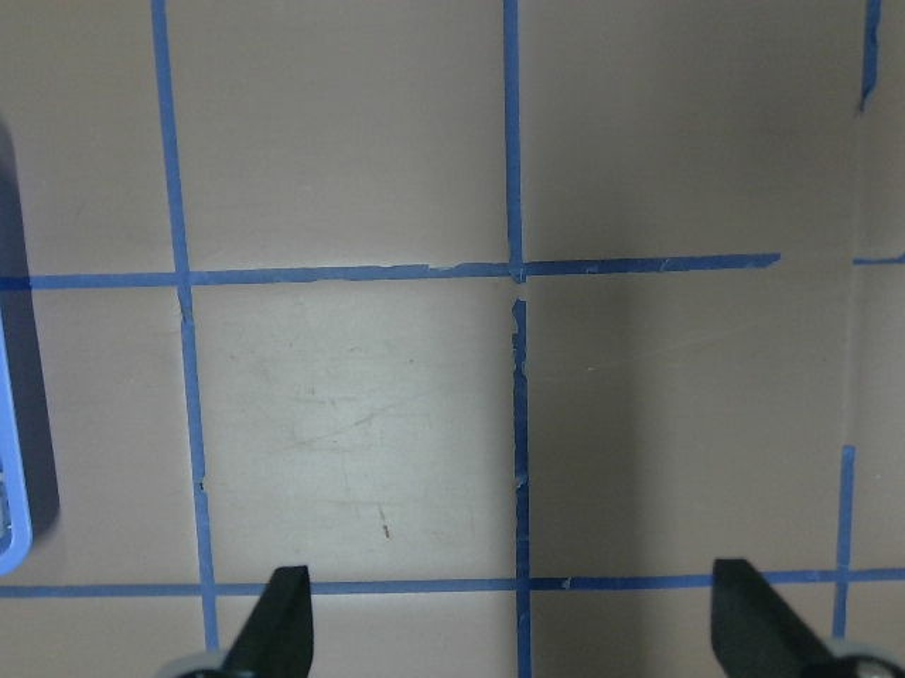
Input: Tell me whether the blue tray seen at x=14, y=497 is left or right of the end effector.
Output: Left.
Input: how far till the fingertips are even with the blue tray
Report lengths in inches. A rough figure will do.
Output: 12 inches.
